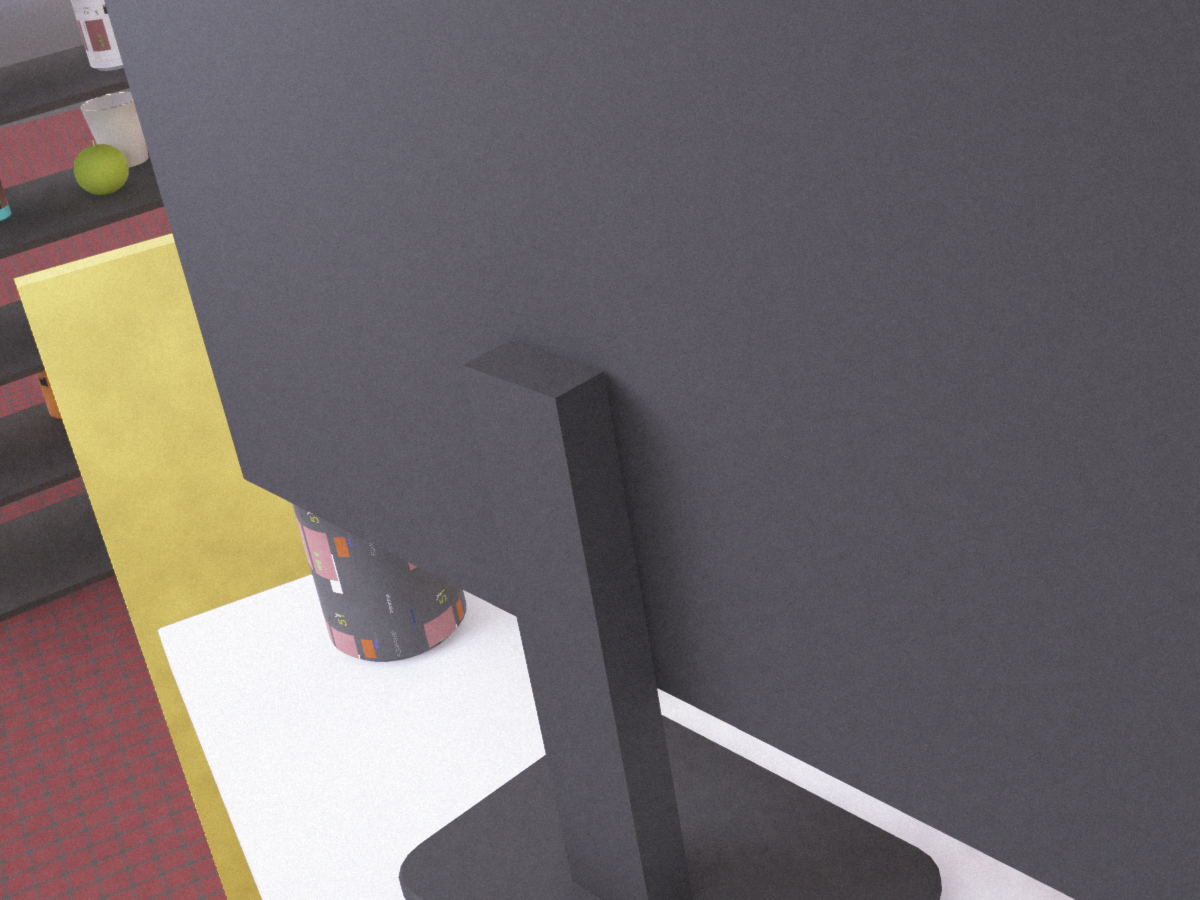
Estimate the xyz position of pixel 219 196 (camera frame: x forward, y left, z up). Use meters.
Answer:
(0.812, 0.183, 0.122)

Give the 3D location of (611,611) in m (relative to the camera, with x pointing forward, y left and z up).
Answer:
(0.677, -0.005, -0.065)

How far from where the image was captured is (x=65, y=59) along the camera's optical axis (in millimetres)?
2469

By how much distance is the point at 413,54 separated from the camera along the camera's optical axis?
0.643m

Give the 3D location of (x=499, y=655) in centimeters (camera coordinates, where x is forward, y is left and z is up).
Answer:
(97.8, 5.8, -11.9)

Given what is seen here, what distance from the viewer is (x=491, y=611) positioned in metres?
1.020

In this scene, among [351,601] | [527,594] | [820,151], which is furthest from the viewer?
[351,601]

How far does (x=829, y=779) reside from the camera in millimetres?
840

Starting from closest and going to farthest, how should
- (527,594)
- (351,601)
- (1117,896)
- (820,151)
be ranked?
1. (820,151)
2. (1117,896)
3. (527,594)
4. (351,601)

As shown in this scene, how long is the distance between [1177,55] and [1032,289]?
83mm

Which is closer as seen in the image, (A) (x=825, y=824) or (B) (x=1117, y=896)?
(B) (x=1117, y=896)

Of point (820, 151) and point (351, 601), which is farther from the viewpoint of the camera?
point (351, 601)

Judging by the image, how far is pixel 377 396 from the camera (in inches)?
30.80

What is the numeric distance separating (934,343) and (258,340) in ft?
1.429

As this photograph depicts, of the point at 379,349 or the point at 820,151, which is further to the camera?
the point at 379,349

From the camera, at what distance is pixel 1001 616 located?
1.770ft

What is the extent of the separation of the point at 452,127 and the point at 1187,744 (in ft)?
1.126

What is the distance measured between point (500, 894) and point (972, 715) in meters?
0.303

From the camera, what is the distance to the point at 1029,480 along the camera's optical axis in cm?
50.5

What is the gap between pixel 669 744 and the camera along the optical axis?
868 millimetres

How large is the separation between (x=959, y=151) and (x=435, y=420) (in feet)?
1.108

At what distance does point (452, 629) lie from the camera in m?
0.995

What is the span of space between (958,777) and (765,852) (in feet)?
0.707
